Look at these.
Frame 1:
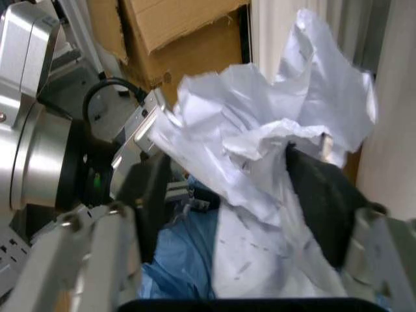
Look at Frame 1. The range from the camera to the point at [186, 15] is 55 centimetres.
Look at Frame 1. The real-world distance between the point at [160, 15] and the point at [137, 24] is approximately 6 centimetres.
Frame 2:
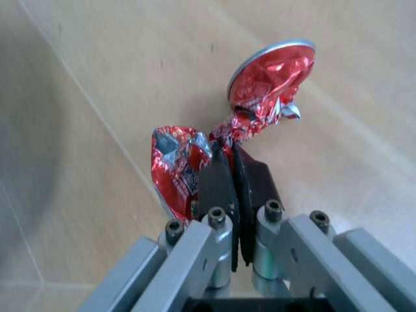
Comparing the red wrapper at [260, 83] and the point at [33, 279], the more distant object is the point at [33, 279].
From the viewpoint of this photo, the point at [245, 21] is 19 centimetres away.
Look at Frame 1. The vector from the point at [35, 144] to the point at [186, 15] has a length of 48 centimetres.
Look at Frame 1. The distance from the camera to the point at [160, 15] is 52 centimetres.
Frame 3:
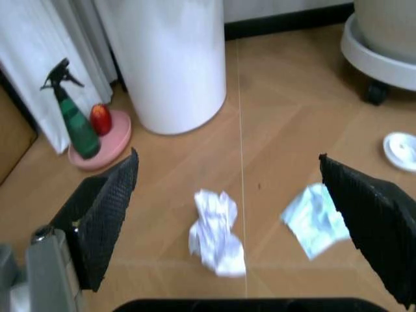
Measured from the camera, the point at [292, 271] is 41 centimetres away.
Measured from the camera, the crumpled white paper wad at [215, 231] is 44 centimetres away.
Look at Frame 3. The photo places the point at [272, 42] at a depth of 93 centimetres.
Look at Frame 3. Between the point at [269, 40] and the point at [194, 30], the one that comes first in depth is the point at [194, 30].
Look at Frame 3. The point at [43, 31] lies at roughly 60 centimetres from the camera.
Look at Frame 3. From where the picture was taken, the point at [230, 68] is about 87 centimetres away.
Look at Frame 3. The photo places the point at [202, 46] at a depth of 58 centimetres.
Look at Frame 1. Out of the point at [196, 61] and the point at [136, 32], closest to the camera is the point at [136, 32].
